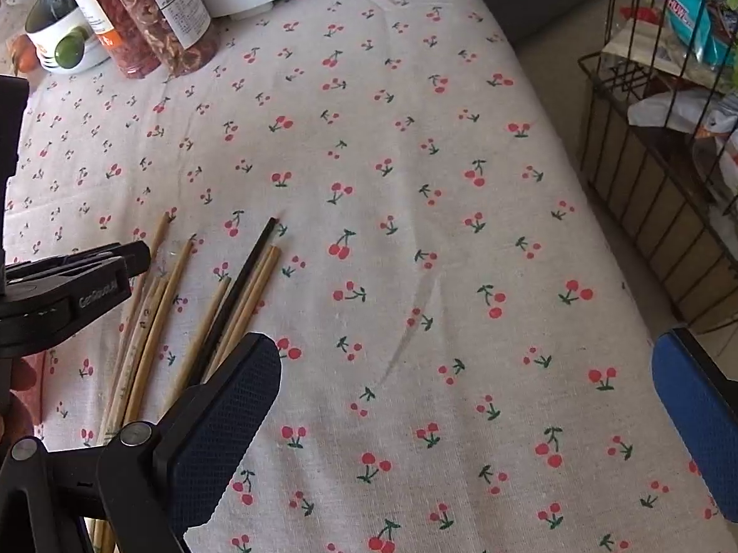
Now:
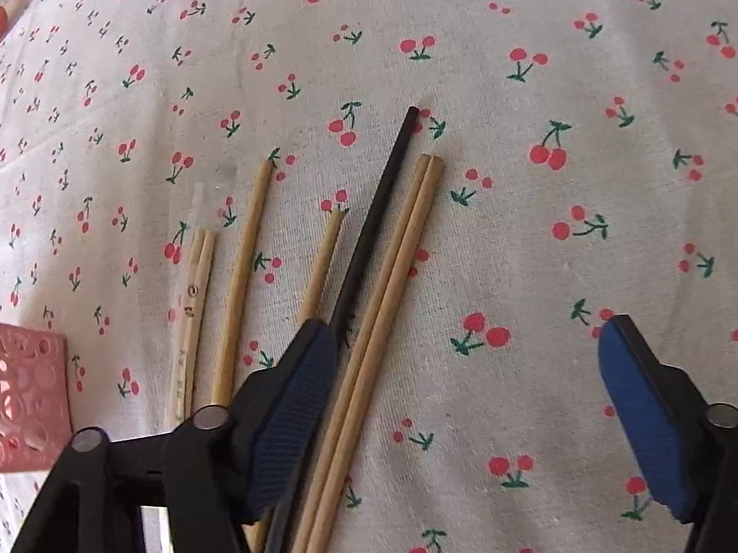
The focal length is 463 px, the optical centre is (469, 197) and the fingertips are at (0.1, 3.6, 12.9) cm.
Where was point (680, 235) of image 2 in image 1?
[411, 303]
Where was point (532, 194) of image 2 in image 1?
[326, 272]
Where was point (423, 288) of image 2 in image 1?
[259, 322]
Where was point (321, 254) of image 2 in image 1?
[209, 297]
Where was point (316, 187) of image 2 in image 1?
[213, 259]
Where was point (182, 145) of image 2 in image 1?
[141, 224]
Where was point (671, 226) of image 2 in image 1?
[406, 297]
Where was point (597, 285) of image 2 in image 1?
[354, 329]
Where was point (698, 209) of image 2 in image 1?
[427, 287]
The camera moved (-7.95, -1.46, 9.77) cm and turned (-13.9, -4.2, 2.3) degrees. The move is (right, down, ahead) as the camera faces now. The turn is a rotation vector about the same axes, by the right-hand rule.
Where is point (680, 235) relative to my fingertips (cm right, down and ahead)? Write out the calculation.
Match in image 1: (411, 303)
Lens distortion: too large to triangulate
Estimated depth: about 13.8 cm
Right of the camera: about 6.8 cm
Down from the camera: about 1.2 cm
Offset = (right, down, depth) - fingertips = (6.8, 1.2, 13.8) - (0.1, 3.6, 12.9) = (6.7, -2.4, 0.9) cm
If I closed now, would that point be between the fingertips? no
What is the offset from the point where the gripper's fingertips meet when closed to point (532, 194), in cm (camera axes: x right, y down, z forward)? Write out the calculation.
Match in image 1: (326, 272)
Lens distortion: small
Corrected for the turn = (326, 272) rotated by (13.9, 4.2, -2.3) degrees = (365, 163)
Parallax in x = 365 - 532 = -167 px
Pixels from centre = 365 - 469 = -104 px
Depth = (focal length * move right - pixels from centre * move ahead) / parallax = (463 * (-7.95) - (-104) * 9.77) / (-167) = (-3680.85 - (-1016.08)) / (-167) = -2664.77 / (-167) = 16.0 cm
Right of the camera = (x - centre x) * depth / focal length = (532 - 469) * 16.0 / 463 = 2.2 cm
Down from the camera = (y - centre y) * depth / focal length = (194 - 197) * 16.0 / 463 = -0.1 cm
Offset = (right, down, depth) - fingertips = (2.2, -0.1, 16.0) - (0.1, 3.6, 12.9) = (2.1, -3.7, 3.1) cm
If I closed now, would that point be between the fingertips? no
